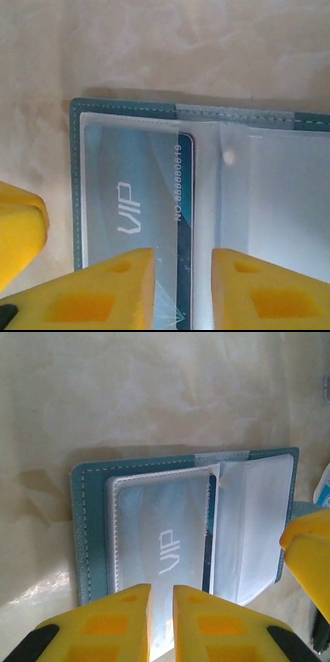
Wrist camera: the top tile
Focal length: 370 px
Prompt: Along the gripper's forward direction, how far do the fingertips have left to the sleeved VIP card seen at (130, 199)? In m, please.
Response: 0.050

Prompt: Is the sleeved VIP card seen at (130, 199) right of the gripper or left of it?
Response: left

